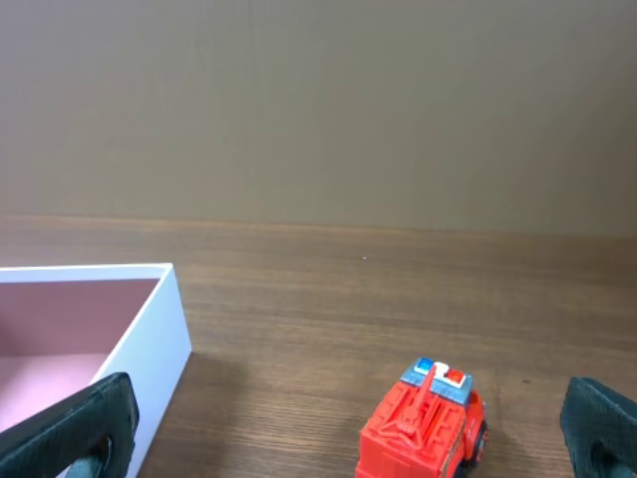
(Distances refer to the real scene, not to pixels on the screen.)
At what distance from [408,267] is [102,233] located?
1.465 feet

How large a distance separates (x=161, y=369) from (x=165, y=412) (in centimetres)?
3.4

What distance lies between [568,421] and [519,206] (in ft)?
1.79

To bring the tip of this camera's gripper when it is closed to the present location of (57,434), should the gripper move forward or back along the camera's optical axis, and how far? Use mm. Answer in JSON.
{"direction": "back", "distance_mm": 21}

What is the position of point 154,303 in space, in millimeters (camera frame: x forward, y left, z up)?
(327, 120, -47)

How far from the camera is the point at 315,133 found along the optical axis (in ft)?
1.94

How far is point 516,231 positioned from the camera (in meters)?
0.60

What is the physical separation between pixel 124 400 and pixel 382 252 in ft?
1.60

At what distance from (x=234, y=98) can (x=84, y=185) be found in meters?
0.29

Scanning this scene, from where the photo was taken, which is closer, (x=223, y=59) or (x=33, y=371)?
(x=33, y=371)

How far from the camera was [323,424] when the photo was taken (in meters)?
0.32

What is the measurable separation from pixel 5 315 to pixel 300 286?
0.884 ft

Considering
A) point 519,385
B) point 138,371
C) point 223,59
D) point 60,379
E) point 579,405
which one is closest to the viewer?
point 579,405

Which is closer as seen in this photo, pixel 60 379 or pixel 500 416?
pixel 500 416

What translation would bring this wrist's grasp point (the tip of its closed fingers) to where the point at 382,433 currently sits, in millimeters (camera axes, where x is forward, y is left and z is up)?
(131, -27, -69)

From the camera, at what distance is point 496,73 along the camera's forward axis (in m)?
0.51

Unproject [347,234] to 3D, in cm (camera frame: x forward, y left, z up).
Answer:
(62.0, -4.2, 0.7)

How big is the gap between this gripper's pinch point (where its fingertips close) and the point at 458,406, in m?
0.17

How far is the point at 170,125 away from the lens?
63.0cm

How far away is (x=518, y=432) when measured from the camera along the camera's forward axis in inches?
11.82

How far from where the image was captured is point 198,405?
1.128ft

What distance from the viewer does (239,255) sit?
57.4cm

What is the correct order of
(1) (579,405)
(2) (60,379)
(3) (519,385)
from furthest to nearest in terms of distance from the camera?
(2) (60,379) → (3) (519,385) → (1) (579,405)

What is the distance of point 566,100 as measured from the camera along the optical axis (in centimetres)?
50.8

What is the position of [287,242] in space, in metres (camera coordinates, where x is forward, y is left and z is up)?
(0.601, 0.041, -0.004)

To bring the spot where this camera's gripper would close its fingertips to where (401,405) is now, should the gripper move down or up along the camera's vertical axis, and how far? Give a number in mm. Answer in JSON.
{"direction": "down", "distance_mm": 61}
